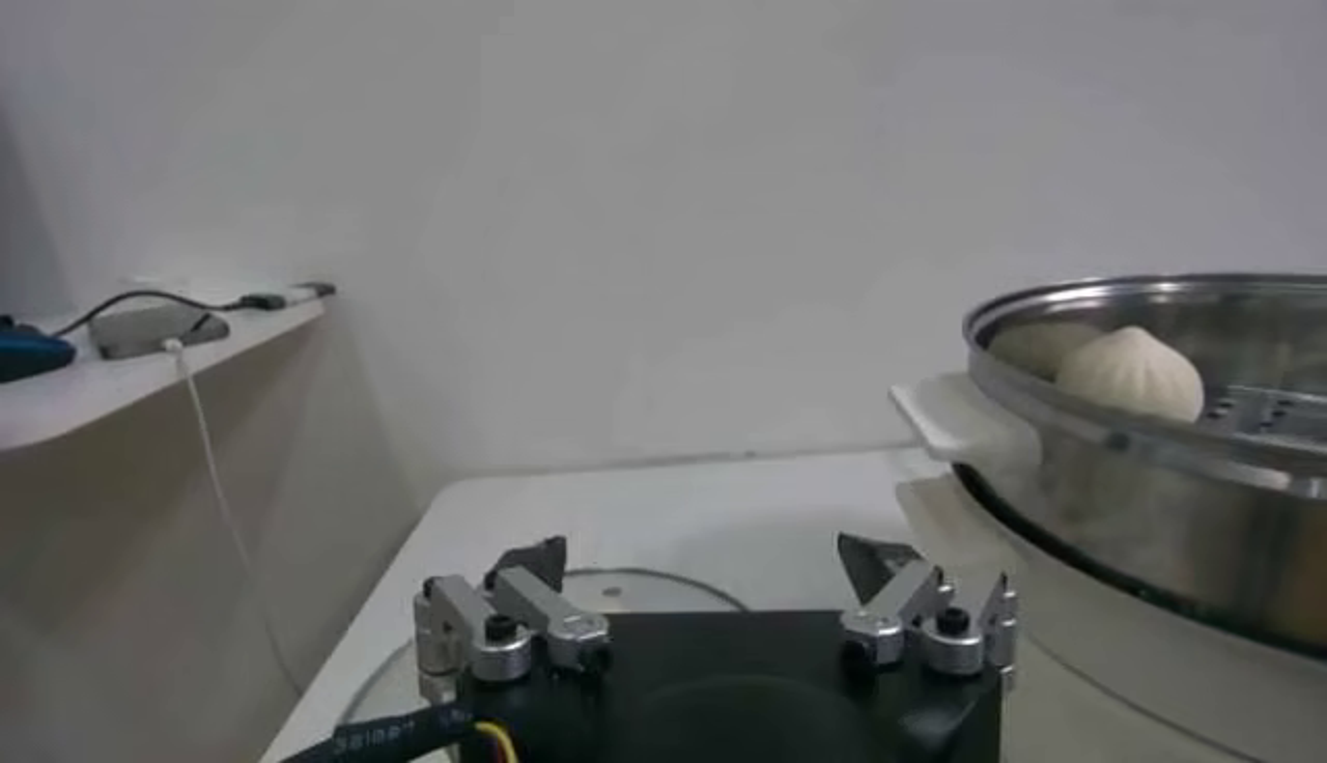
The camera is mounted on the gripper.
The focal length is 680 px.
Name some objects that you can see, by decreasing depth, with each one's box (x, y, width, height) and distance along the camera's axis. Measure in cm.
- gray power adapter: [89, 305, 141, 54]; 51.4 cm
- blue black object: [0, 317, 75, 67]; 45.6 cm
- white wall shelf: [0, 301, 323, 151]; 40.6 cm
- white steamed bun: [1055, 328, 150, 95]; 39.5 cm
- white electric cooker: [263, 448, 1064, 315]; 28.4 cm
- metal steamer pot: [892, 274, 435, 387]; 23.2 cm

